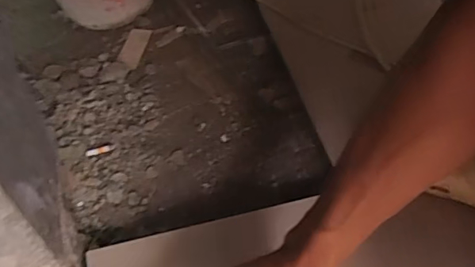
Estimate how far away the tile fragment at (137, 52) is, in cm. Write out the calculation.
Edges: (147, 29), (128, 69)
Actual span ≈ 7.1 cm
Span in pixels = √((147 - 128)² + (69 - 29)²) = 44 px
Focal length ≈ 490 px
Depth = focal length × actual span / span in pixels = 490 × 7.1 / 44 = 79.1 cm
